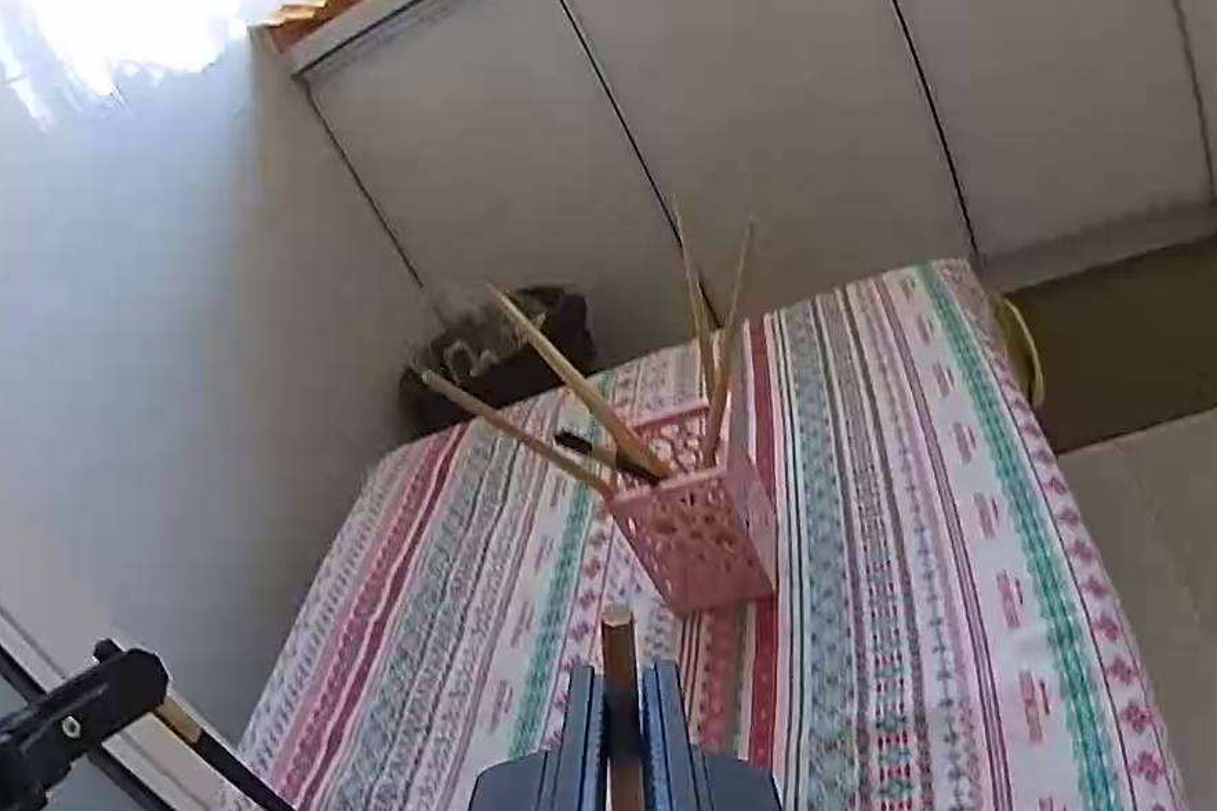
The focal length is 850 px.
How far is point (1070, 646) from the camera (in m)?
0.367
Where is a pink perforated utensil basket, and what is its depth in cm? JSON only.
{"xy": [704, 530], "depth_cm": 47.2}
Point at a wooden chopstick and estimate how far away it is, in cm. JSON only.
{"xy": [581, 388], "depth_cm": 50.8}
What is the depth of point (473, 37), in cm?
101.9
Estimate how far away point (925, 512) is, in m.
0.491
